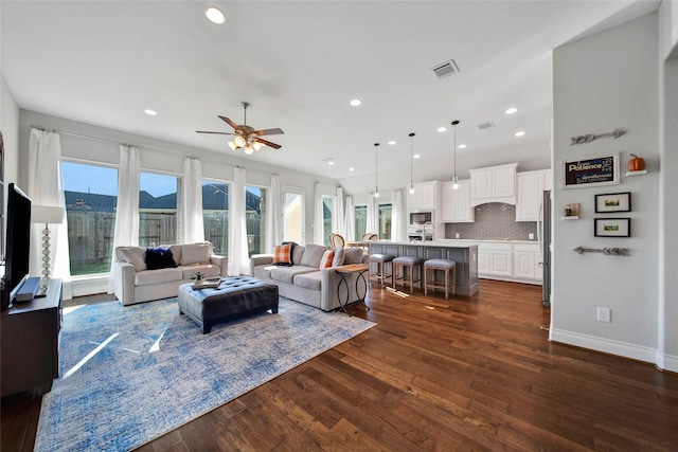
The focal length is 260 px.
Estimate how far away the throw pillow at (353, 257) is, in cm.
407.8
